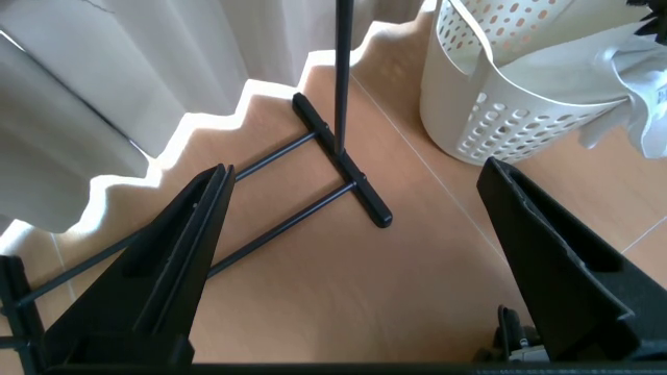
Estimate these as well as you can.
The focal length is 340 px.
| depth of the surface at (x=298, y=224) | 787 mm |
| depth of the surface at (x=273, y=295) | 730 mm |
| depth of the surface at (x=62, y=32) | 495 mm |
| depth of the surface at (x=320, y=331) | 701 mm |
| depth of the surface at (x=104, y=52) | 570 mm |
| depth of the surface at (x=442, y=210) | 793 mm |
